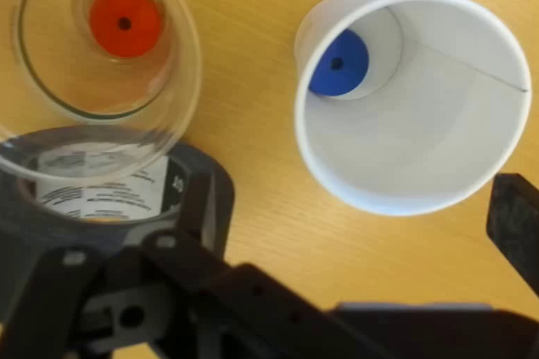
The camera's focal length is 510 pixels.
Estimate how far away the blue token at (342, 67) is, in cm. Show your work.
True size ≈ 3.7 cm
Endpoints: (327, 96), (359, 37)
Size in the image = √((359 - 327)² + (96 - 37)²) = 67 px
Distance from the camera = focal length × true size / size in the image = 510 × 3.7 / 67 = 28.2 cm
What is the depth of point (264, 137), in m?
0.31
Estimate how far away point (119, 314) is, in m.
0.11
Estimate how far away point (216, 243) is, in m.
0.23
